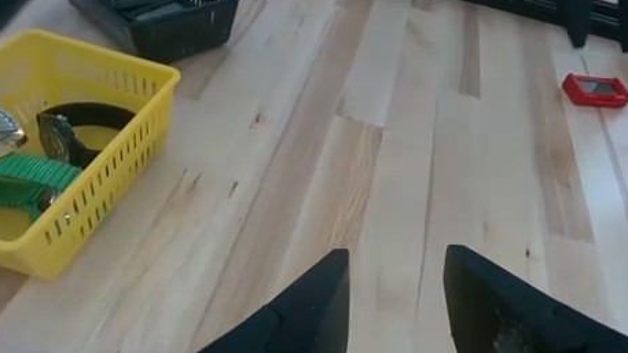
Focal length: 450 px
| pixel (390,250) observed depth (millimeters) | 297 |
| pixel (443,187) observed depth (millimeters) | 340 |
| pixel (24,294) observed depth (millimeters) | 257 |
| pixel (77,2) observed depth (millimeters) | 421 |
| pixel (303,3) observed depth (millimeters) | 511 |
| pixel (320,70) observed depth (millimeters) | 426 |
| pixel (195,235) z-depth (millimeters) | 292 |
